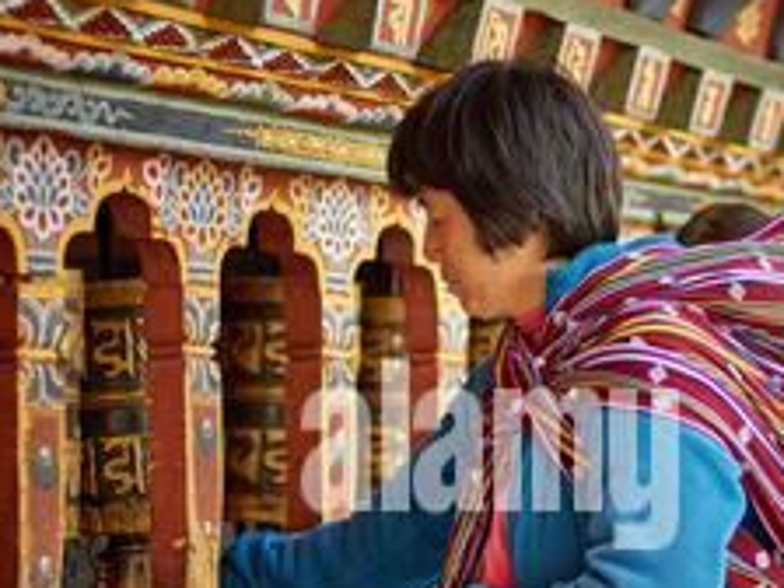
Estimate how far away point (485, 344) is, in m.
3.137
